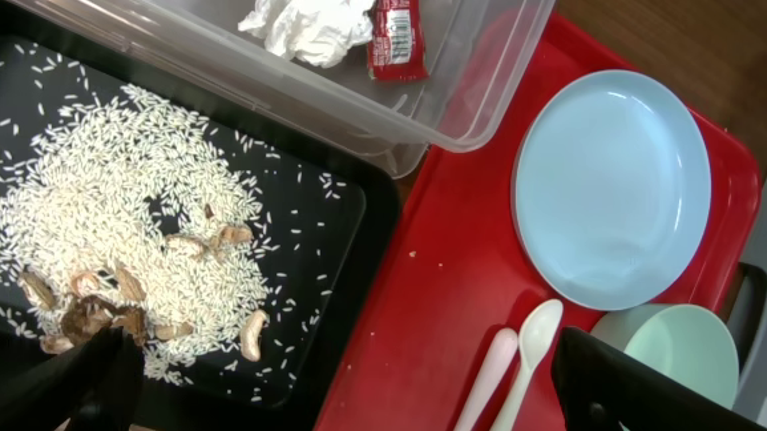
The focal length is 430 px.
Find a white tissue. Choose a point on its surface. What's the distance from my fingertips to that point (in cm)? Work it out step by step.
Where the fingertips would meet: pixel (343, 351), depth ≈ 9.5 cm
White tissue: pixel (310, 19), depth ≈ 25.8 cm
Forward = object depth − fingertip depth = 25.8 − 9.5 = 16.3 cm
Right of the fingertips ≈ -2.1 cm
Down from the fingertips ≈ -14.1 cm
Total distance = √(forward² + right² + down²) = √(16.3² + (-2.1)² + (-14.1)²) = 21.7 cm
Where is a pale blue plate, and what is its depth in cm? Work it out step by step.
Location: (610, 201)
Opposite edges: (612, 71), (612, 309)
Size in the image = 309 − 71 = 238 px
Actual size ≈ 18.8 cm
Depth = focal length × actual size / size in the image = 430 × 18.8 / 238 = 34.0 cm
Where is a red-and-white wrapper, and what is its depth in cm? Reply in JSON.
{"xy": [395, 45], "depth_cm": 27.8}
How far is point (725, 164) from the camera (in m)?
0.379
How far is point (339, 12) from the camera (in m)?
0.257
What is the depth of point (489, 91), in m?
0.220
